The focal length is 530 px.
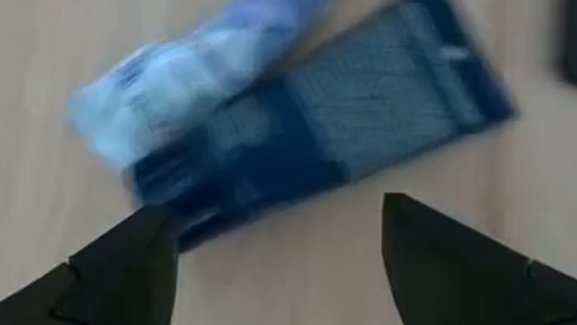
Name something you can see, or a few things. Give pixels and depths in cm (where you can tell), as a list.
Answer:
- dark blue tube [330, 115]: 13.6 cm
- pale clear tube [224, 33]

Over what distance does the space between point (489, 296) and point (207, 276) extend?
3.93 inches

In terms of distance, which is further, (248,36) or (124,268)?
(248,36)

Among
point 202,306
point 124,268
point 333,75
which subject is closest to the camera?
point 124,268

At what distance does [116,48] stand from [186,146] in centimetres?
4.5

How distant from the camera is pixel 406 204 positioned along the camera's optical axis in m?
0.103

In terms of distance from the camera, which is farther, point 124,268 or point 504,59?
point 504,59

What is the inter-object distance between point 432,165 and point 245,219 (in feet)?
0.179

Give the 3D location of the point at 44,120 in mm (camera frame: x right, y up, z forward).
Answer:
(-78, 13, 160)

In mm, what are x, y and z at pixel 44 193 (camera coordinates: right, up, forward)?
(-77, -10, 161)

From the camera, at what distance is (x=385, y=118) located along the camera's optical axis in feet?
0.464

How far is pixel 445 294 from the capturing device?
0.279ft

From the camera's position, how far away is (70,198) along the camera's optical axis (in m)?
0.160

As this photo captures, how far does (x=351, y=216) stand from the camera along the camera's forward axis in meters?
0.155

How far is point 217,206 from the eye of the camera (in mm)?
140

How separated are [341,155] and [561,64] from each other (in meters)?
0.065

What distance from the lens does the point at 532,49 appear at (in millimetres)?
151

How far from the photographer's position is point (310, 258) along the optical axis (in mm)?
156
